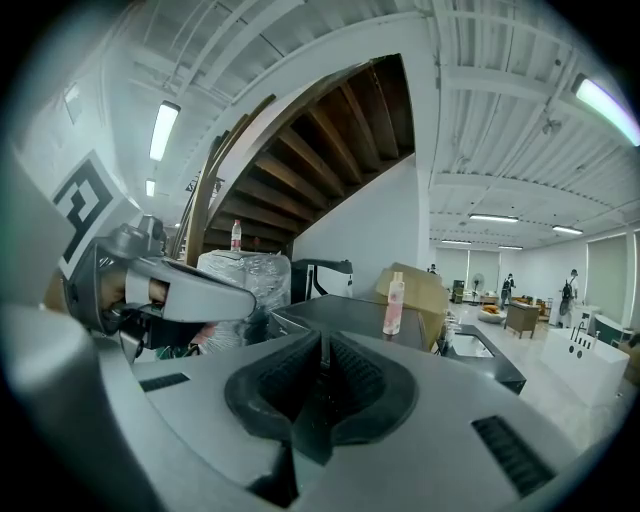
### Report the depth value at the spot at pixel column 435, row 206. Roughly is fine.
The spot at pixel column 435, row 206 sits about 2961 mm away.

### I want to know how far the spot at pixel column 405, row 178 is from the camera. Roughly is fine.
That's 1604 mm.

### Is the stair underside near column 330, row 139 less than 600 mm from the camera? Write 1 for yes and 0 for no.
0

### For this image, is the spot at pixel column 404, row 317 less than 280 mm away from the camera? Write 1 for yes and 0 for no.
0

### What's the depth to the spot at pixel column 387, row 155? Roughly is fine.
Approximately 1536 mm.

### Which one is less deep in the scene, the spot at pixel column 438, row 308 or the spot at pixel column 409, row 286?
The spot at pixel column 438, row 308 is nearer the lens.

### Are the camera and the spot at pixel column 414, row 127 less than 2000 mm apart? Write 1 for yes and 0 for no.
1

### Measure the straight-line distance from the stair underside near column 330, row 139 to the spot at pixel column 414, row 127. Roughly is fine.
That's roughly 807 mm.

